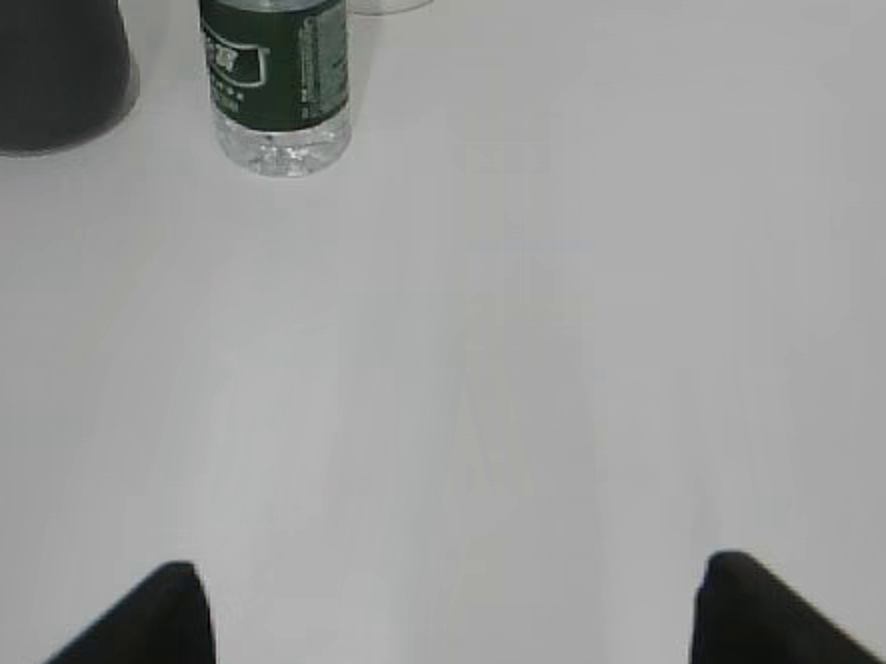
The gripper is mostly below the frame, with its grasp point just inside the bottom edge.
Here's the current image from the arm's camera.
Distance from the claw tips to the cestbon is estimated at 303 mm.
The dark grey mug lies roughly 346 mm from the fingertips.
